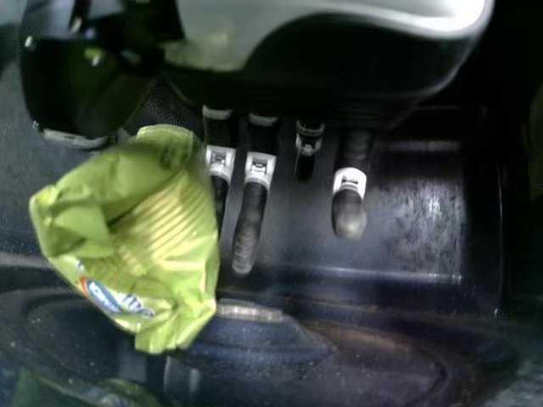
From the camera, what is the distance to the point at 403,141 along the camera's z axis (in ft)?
0.91

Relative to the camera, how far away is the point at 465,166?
25.7cm

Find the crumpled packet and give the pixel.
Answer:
[140, 242]
